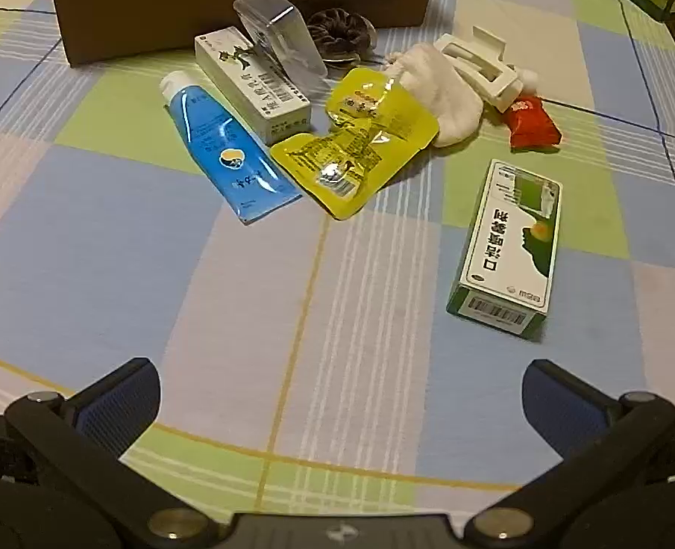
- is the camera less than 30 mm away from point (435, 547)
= No
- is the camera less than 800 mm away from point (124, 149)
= Yes
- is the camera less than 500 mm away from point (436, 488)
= Yes
